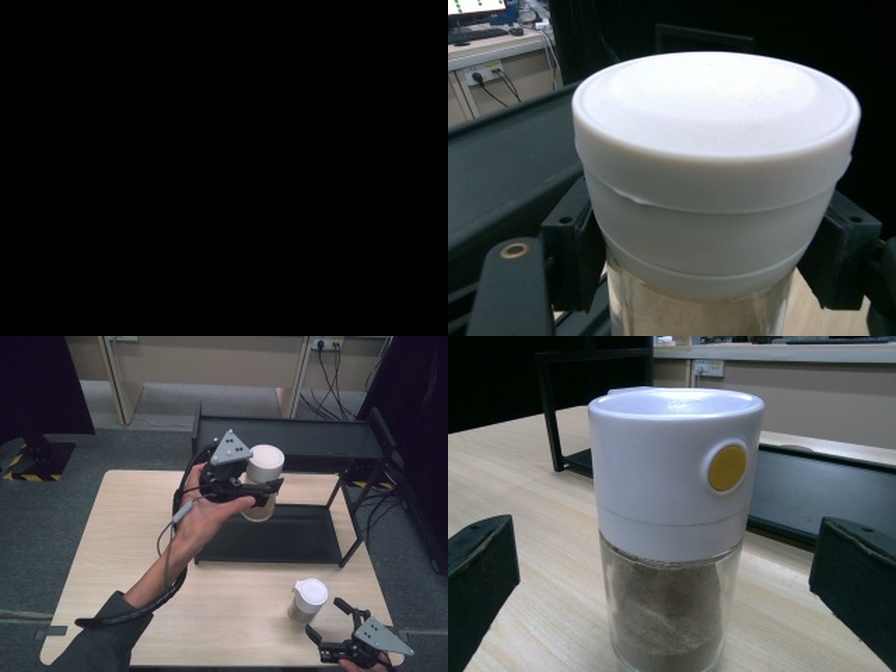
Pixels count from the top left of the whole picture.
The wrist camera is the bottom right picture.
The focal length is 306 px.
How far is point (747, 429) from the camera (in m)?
0.096
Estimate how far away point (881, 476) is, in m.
0.351
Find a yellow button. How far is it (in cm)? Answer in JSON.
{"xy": [727, 467], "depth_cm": 9.7}
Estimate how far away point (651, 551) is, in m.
0.114
